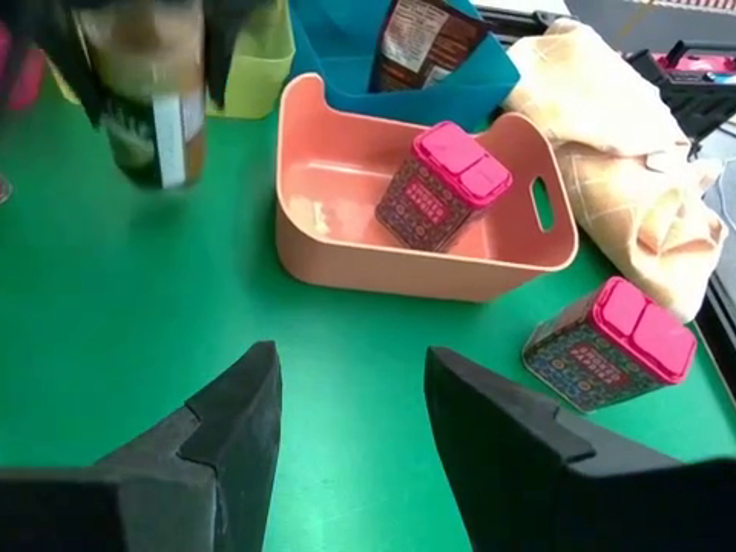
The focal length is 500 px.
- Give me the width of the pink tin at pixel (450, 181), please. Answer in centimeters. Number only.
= 6.1
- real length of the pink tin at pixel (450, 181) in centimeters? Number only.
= 9.3
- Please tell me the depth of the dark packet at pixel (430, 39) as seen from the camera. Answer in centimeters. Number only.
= 41.0
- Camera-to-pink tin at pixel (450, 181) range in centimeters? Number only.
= 32.8
